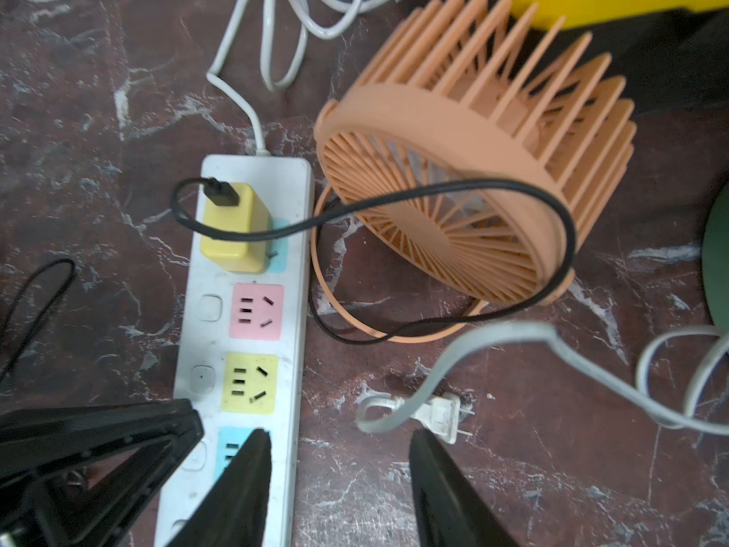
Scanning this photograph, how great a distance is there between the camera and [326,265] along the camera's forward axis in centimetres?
23.5

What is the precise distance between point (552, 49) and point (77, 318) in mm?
329

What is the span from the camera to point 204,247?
0.155 m

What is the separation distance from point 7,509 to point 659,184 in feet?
1.357

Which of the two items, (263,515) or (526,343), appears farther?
(526,343)

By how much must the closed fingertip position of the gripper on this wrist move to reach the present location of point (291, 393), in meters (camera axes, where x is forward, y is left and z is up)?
(0.096, 0.039, -0.021)

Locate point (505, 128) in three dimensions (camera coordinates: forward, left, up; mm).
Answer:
(114, -50, 49)

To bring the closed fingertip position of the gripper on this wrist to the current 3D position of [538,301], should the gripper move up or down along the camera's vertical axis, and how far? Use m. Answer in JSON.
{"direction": "up", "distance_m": 0.040}

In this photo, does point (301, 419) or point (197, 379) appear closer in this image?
point (197, 379)

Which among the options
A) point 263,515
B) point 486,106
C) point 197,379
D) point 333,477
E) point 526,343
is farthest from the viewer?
point 526,343

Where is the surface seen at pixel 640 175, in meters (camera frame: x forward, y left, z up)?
(0.259, -0.215, 0.071)

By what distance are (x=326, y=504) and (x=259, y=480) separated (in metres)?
0.160

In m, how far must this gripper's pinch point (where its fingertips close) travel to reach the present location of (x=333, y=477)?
0.144

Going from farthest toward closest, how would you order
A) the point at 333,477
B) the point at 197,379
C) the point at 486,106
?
the point at 333,477 > the point at 197,379 > the point at 486,106

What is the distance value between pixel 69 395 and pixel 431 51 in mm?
306

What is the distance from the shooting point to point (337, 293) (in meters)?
0.232

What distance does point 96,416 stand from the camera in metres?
0.136

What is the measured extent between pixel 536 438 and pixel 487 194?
0.647ft

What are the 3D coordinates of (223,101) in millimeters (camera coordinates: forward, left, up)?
(251, 121, 136)

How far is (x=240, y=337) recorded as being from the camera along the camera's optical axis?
0.635 feet

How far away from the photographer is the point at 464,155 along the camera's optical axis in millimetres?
98

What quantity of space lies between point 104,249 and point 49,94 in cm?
14.5

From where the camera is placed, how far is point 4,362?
20.9cm

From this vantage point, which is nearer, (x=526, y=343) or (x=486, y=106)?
(x=486, y=106)

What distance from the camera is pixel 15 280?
0.716 ft

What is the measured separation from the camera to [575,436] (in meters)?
0.227

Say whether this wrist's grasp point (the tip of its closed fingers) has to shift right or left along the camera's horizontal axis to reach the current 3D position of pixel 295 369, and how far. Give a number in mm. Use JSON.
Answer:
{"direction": "left", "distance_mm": 38}
